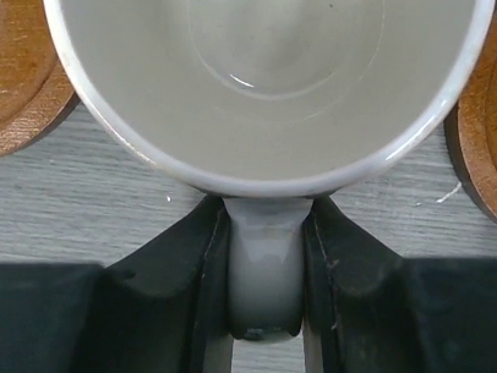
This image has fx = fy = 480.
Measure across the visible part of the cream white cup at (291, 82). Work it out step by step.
True size ≈ 7.1 cm
Edges: (72, 82), (464, 82)
Apparent size = 464 - 72 = 392 px
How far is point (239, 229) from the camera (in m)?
0.10
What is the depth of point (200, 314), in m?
0.08
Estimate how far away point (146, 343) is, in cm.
5.3
